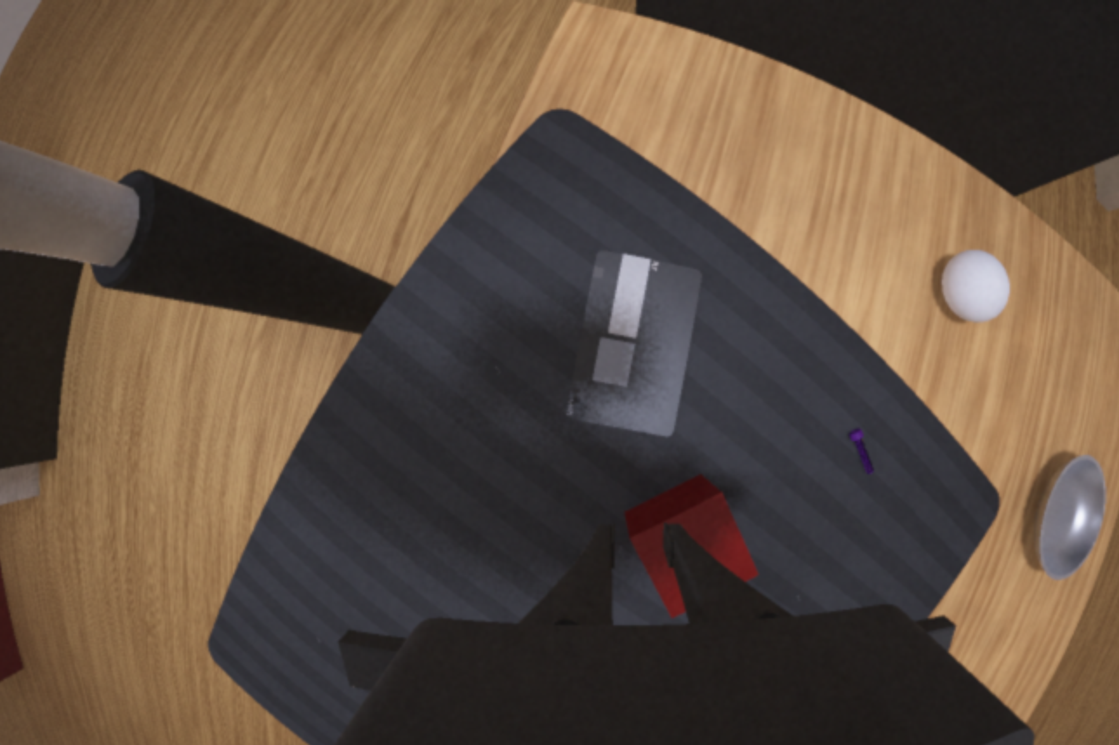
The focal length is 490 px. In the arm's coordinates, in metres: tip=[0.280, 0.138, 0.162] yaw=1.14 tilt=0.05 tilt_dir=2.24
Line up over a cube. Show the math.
Cube: pixel (701, 521)
Going straight down, the gripper lands at: (624, 482)
Offset right in the picture: about 0.030 m
Offset up in the picture: about -0.008 m
Picture right, in the arm's axes = (cos(yaw), sin(yaw)) = (cos(1.14), sin(1.14)) = (0.418, 0.909)
Picture up, in the arm's axes = (-sin(yaw), cos(yaw)) = (-0.909, 0.418)
Move = offset right * picture right + offset up * picture up = 0.030 * (0.418, 0.909) + (-0.008) * (-0.909, 0.418) = (0.020, 0.024) m
Target = tip + move = (0.280, 0.138) + (0.020, 0.024) = (0.300, 0.162) m
Distance to move = sqrt(0.020^2 + 0.024^2) = 0.031 m
Lined up before the move (within 0.02 m)? 0.031 >= 0.02, so no
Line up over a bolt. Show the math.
Bolt: pixel (862, 448)
Going straight down, the gripper lands at: (624, 482)
Offset right in the picture: about 0.129 m
Offset up in the picture: about 0.015 m
Picture right, in the arm's axes = (cos(yaw), sin(yaw)) = (cos(1.14), sin(1.14)) = (0.418, 0.909)
Picture up, in the arm's axes = (-sin(yaw), cos(yaw)) = (-0.909, 0.418)
Move = offset right * picture right + offset up * picture up = 0.129 * (0.418, 0.909) + 0.015 * (-0.909, 0.418) = (0.040, 0.124) m
Target = tip + move = (0.280, 0.138) + (0.040, 0.124) = (0.320, 0.262) m
Distance to move = sqrt(0.040^2 + 0.124^2) = 0.130 m
Lined up before the move (within 0.02 m)? 0.130 >= 0.02, so no
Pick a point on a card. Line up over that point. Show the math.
Card: pixel (635, 342)
Going straight down, the gripper lands at: (624, 482)
Offset right in the picture: about 0.005 m
Offset up in the picture: about 0.070 m
Picture right, in the arm's axes = (cos(yaw), sin(yaw)) = (cos(1.14), sin(1.14)) = (0.418, 0.909)
Picture up, in the arm's axes = (-sin(yaw), cos(yaw)) = (-0.909, 0.418)
Move = offset right * picture right + offset up * picture up = 0.005 * (0.418, 0.909) + 0.070 * (-0.909, 0.418) = (-0.062, 0.034) m
Target = tip + move = (0.280, 0.138) + (-0.062, 0.034) = (0.218, 0.172) m
Distance to move = sqrt((-0.062)^2 + 0.034^2) = 0.071 m
Lined up before the move (within 0.02 m)? 0.071 >= 0.02, so no
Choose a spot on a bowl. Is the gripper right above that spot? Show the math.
Bowl: pixel (1069, 516)
Going straight down, the gripper lands at: (624, 482)
Offset right in the picture: about 0.346 m
Offset up in the picture: about -0.044 m
Picture right, in the arm's axes = (cos(yaw), sin(yaw)) = (cos(1.14), sin(1.14)) = (0.418, 0.909)
Picture up, in the arm's axes = (-sin(yaw), cos(yaw)) = (-0.909, 0.418)
Move = offset right * picture right + offset up * picture up = 0.346 * (0.418, 0.909) + (-0.044) * (-0.909, 0.418) = (0.185, 0.296) m
Target = tip + move = (0.280, 0.138) + (0.185, 0.296) = (0.465, 0.434) m
Distance to move = sqrt(0.185^2 + 0.296^2) = 0.349 m
Lined up (within 0.02 m)? 0.349 >= 0.02, so no
